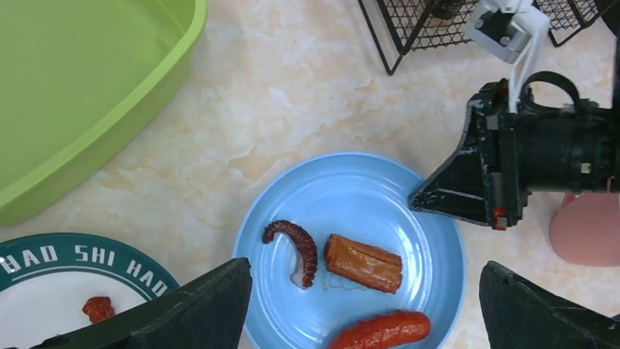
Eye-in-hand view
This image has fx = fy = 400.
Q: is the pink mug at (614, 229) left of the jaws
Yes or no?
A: No
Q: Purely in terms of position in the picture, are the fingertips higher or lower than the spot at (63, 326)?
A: Higher
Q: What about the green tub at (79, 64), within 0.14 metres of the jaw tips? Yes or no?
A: No
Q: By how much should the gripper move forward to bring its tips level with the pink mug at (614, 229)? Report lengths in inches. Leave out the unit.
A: 5.1
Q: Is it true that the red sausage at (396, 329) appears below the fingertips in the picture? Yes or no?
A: Yes
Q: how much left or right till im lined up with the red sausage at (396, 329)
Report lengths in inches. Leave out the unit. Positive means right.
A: 1.1
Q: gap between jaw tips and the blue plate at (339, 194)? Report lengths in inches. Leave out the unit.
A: 8.4
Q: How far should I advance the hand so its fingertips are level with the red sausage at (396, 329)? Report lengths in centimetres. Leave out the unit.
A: 6.0
